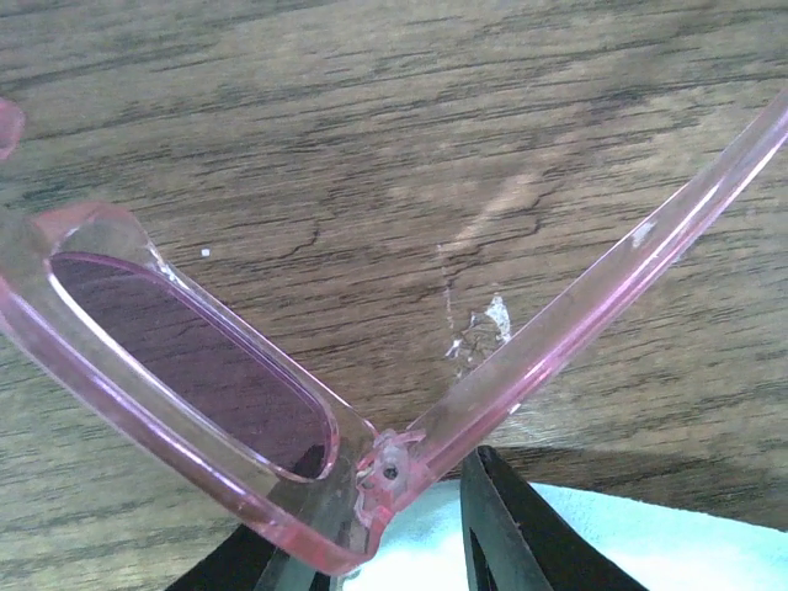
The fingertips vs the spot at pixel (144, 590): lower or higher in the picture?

higher

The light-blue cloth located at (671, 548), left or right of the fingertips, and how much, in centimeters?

6.0 centimeters to the right

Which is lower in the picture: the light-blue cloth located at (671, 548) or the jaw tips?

the light-blue cloth located at (671, 548)

